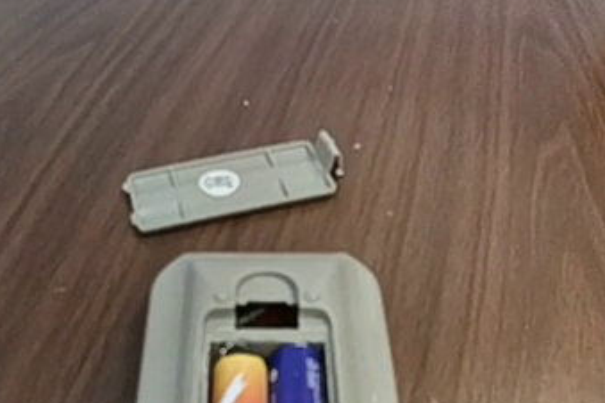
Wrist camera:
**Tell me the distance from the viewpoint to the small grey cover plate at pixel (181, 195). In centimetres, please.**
16.3 centimetres.

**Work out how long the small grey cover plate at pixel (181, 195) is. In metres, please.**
0.060 metres.

